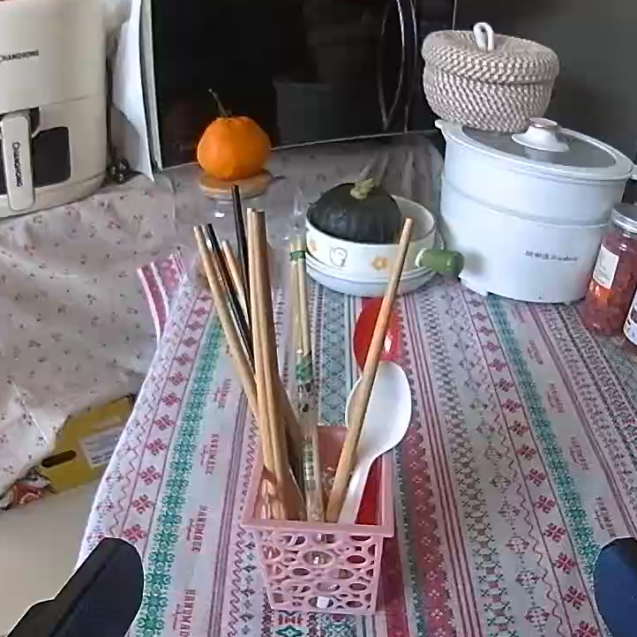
Give me the depth of the white electric pot @ (528, 199).
Answer:
From where the picture was taken, the white electric pot @ (528, 199) is about 0.535 m away.
Tell me how wide the green squash is.
Answer:
Width-wise, the green squash comes in at 0.104 m.
Depth estimate for the white spoon, please.
Answer:
Relative to the camera, the white spoon sits at a depth of 0.298 m.
